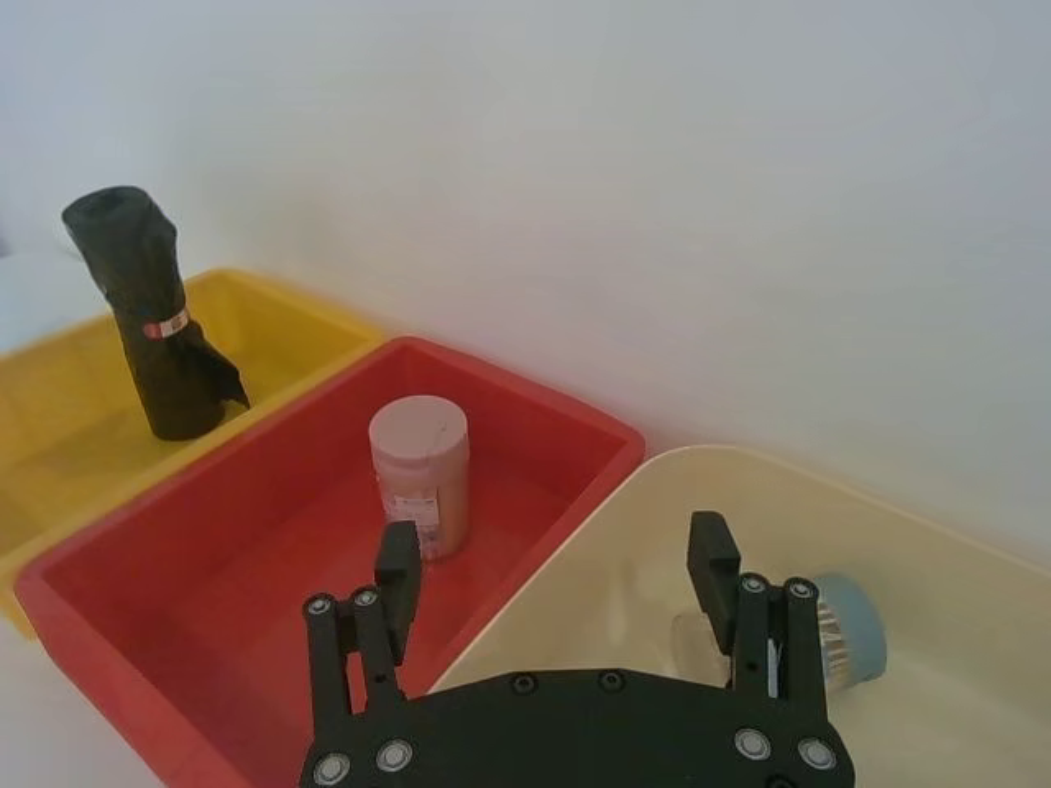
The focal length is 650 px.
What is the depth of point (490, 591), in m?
0.337
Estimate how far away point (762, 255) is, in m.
0.286
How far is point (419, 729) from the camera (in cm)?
10.3
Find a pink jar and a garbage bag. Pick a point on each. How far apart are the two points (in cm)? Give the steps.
Pink jar: at (417, 434), depth ≈ 31.7 cm
Garbage bag: at (122, 233), depth ≈ 33.5 cm
Gap in the image plane ≈ 18.9 cm
Depth gap = 33.5 - 31.7 = 1.8 cm
Total distance = sqrt(gap in the image plane^2 + depth gap^2) = sqrt(18.9^2 + 1.8^2) = 19.0 cm
